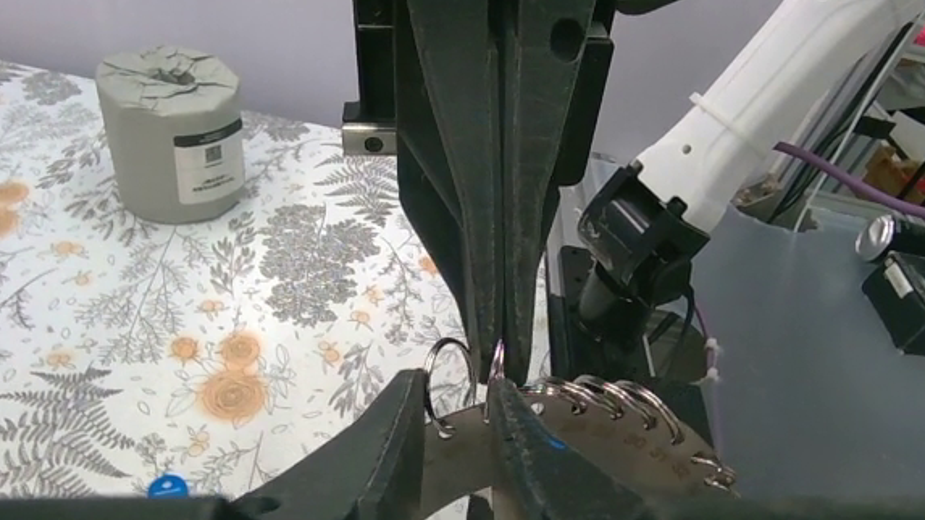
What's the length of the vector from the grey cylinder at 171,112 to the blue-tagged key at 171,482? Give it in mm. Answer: 274 mm
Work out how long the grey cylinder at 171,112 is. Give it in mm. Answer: 146 mm
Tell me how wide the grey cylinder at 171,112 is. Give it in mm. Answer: 102 mm
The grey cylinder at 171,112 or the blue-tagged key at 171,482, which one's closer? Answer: the blue-tagged key
